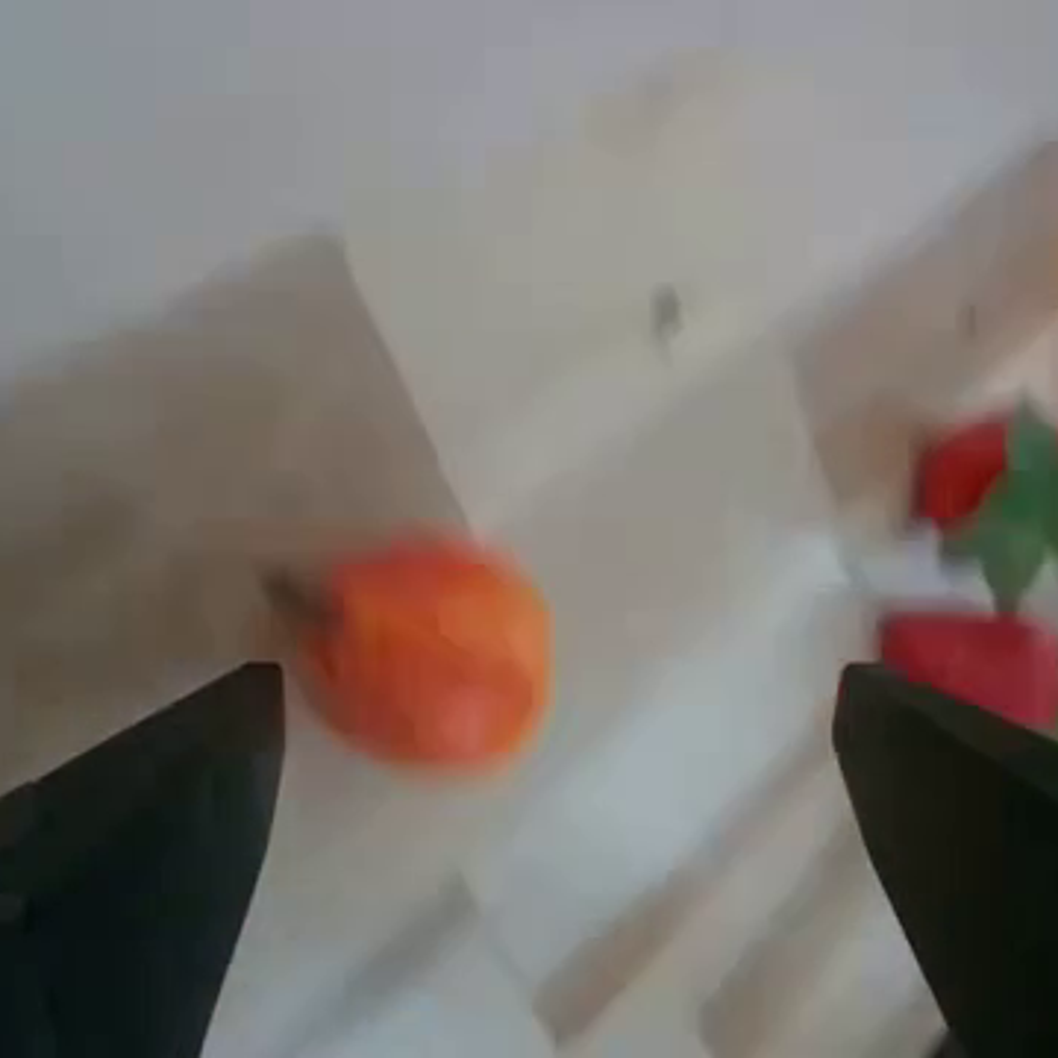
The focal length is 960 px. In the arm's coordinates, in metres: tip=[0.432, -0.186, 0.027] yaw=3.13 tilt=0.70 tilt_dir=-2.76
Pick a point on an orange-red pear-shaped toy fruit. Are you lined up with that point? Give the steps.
Orange-red pear-shaped toy fruit: pixel (421, 618)
Where the gripper would land if lowered straight down: (539, 691)
Offset right in the picture ≈ -0.016 m
Offset up in the picture ≈ 0.011 m
Picture right, in the arm's axes = (cos(yaw), sin(yaw)) = (cos(3.13), sin(3.13)) = (-1.000, 0.012)
Picture up, in the arm's axes = (-sin(yaw), cos(yaw)) = (-0.012, -1.000)
Move = offset right × picture right + offset up × picture up = -0.016 × (-1.000, 0.012) + 0.011 × (-0.012, -1.000) = (0.016, -0.011) m
Goal = tip + move = (0.432, -0.186) + (0.016, -0.011) = (0.448, -0.197) m
Distance to move = √(0.016² + (-0.011)²) = 0.019 m
Lined up (within 0.02 m)? 0.019 < 0.02, so yes
